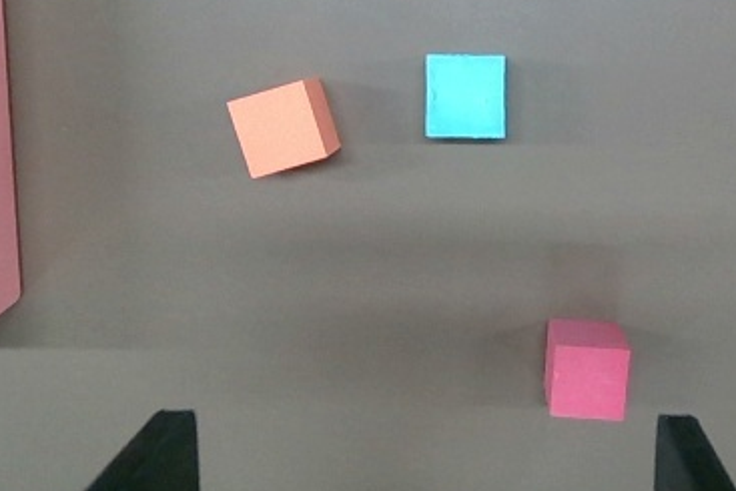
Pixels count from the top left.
1. A person faces the camera. To push the block at (x=283, y=125) toward the sky-blue foam cube at (x=466, y=81), which way should they slide it, their left or right?
left
2. Which way would you flick the block at (x=283, y=125), left or right from the camera's view, to shrink its gap to the sky-blue foam cube at (x=466, y=81)?
right
